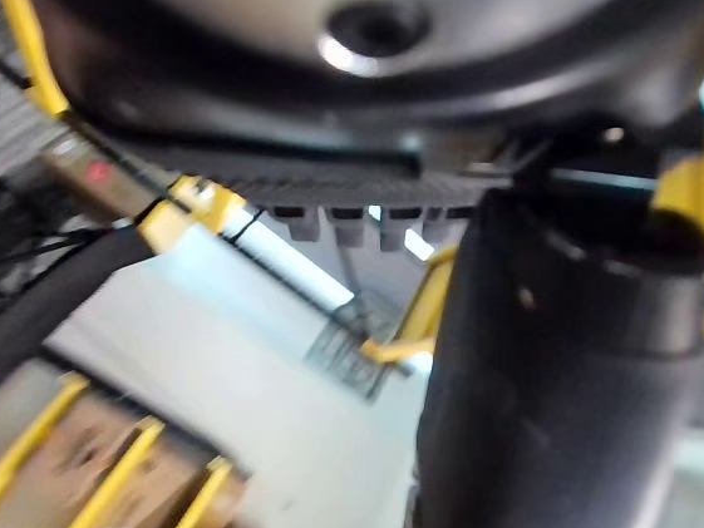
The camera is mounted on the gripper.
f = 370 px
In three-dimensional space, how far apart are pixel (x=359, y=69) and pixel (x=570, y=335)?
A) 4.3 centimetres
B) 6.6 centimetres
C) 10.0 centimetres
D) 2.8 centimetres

A)

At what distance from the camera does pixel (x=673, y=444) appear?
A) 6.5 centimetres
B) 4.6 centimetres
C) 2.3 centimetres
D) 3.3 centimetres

B)

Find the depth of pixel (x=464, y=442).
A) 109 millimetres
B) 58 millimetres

B)

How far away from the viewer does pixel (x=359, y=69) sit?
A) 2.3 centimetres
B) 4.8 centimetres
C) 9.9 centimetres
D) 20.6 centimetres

B)

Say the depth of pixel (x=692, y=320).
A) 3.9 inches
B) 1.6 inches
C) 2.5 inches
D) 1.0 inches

B)

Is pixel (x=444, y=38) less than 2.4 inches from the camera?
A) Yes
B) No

A)

